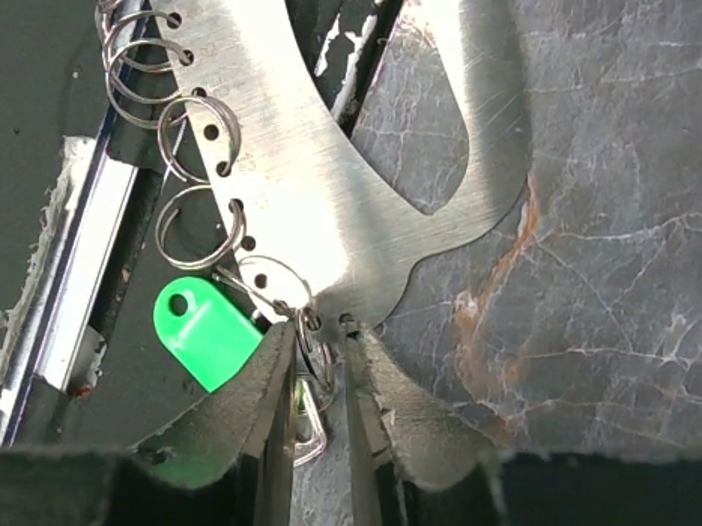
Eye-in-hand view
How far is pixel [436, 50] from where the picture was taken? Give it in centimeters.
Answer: 15.7 cm
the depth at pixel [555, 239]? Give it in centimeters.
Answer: 15.4 cm
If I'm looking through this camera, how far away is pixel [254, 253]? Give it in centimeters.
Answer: 16.8 cm
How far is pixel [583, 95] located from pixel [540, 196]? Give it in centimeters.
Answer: 2.5 cm
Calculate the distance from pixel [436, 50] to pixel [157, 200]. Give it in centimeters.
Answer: 8.3 cm
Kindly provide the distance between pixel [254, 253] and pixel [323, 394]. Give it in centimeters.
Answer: 4.1 cm
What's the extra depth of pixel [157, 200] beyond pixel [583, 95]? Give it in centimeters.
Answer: 2.5 cm
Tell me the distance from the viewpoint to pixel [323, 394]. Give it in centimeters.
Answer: 16.9 cm
